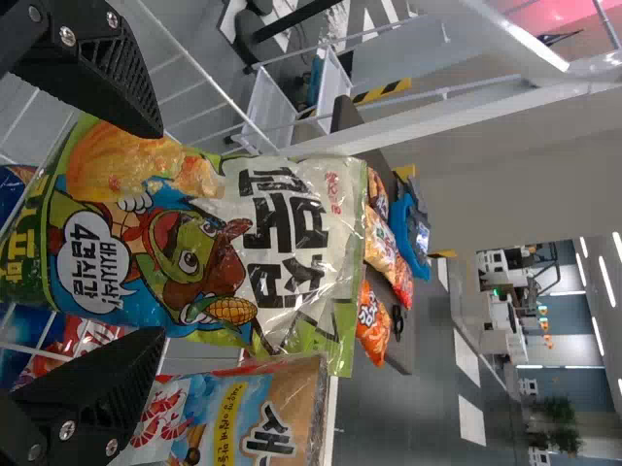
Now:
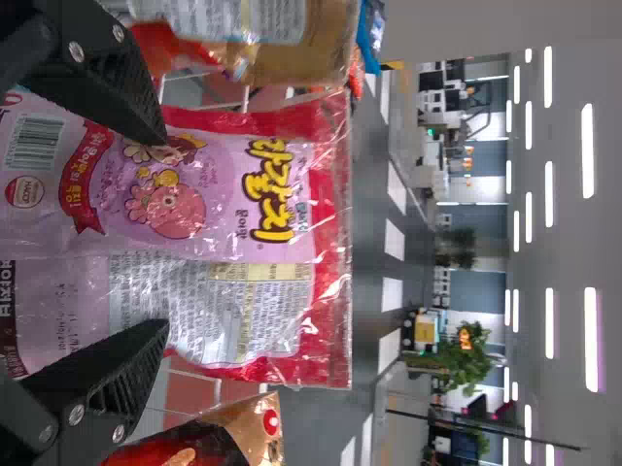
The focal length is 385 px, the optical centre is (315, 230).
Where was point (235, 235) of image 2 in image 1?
out of view
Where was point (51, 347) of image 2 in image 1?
out of view
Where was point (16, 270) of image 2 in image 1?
out of view
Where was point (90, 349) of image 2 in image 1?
on the gripper
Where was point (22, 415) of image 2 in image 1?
on the gripper
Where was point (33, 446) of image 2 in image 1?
on the gripper
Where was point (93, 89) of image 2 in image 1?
on the gripper
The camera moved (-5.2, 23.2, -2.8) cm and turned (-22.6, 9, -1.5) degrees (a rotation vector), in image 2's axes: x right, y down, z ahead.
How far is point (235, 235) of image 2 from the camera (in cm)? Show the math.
Same point in image 1: out of view, so can't triangulate
Depth by eye: about 19.0 cm
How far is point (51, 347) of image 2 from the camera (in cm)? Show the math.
Same point in image 1: out of view, so can't triangulate
Depth by eye: about 16.1 cm
